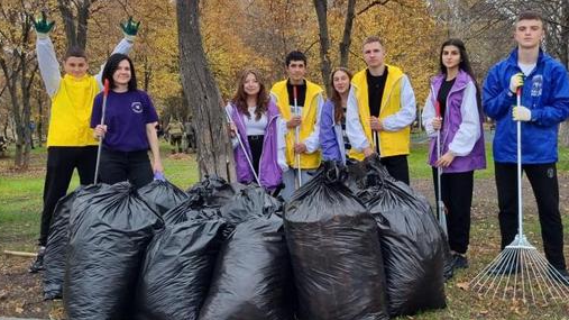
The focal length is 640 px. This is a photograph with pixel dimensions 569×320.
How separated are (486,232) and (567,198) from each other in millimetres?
3401

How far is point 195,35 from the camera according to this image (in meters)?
5.85

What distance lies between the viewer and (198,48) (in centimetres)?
586

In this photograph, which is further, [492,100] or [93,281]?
[492,100]

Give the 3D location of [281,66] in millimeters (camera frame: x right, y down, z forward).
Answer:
(-128, -3725, 25666)

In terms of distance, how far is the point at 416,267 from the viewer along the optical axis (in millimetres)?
3707

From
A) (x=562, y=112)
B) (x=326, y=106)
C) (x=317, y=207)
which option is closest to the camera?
(x=317, y=207)

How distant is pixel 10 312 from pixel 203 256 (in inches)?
57.4

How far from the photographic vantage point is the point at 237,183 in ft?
16.9

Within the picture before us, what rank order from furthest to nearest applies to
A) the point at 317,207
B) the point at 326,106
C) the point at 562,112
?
the point at 326,106 → the point at 562,112 → the point at 317,207

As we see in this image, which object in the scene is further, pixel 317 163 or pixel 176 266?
pixel 317 163

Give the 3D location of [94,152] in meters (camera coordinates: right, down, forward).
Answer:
(-1.55, -0.07, 5.35)

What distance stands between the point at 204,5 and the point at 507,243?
76.8 ft

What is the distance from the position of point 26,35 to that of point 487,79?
1870 cm

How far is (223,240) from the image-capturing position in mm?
3852

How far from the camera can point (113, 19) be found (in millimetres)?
18037

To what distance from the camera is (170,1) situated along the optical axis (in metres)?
24.2

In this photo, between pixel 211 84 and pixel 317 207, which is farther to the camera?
pixel 211 84

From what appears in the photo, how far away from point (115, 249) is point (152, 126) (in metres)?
1.63

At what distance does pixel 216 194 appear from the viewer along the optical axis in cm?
434

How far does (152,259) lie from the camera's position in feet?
12.5

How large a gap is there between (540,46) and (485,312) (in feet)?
6.63

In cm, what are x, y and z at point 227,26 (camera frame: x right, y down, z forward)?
(-253, -593, 2859)
